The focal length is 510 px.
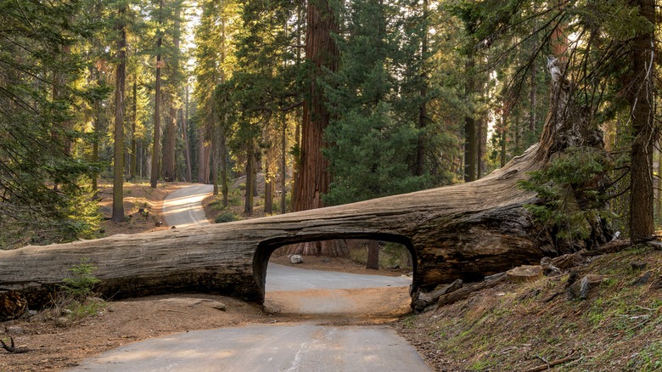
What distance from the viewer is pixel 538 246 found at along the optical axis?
1178 cm

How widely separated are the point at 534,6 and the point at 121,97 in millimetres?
28550

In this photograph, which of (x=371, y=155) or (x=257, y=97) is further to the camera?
(x=257, y=97)

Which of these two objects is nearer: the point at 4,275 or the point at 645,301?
the point at 645,301

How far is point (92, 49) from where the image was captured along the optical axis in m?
32.5

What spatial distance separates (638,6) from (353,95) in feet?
51.8

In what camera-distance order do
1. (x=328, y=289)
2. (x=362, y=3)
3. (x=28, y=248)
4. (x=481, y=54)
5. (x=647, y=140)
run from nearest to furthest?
1. (x=647, y=140)
2. (x=481, y=54)
3. (x=28, y=248)
4. (x=328, y=289)
5. (x=362, y=3)

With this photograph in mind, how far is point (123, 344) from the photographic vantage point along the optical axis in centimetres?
865

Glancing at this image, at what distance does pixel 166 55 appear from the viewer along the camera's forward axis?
45594mm

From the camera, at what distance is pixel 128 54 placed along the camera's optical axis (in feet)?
105

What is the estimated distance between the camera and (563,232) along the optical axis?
319 inches

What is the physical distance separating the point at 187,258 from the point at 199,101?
94.2 ft

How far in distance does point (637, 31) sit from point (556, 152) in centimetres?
555

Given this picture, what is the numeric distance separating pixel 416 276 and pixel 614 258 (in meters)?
5.72

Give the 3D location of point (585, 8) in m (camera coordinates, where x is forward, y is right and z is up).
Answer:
(6.67, 3.31, 2.32)

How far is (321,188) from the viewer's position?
24328 mm

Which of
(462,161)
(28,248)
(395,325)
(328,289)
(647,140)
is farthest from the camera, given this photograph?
(462,161)

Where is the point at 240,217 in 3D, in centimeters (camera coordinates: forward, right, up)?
(3616, -638, -225)

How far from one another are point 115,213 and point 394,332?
26.6 meters

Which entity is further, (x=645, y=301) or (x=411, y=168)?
(x=411, y=168)

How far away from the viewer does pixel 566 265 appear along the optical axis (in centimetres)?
924

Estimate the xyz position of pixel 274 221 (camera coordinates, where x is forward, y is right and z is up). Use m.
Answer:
(13.52, -1.49, -0.93)

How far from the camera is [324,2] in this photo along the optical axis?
23500mm
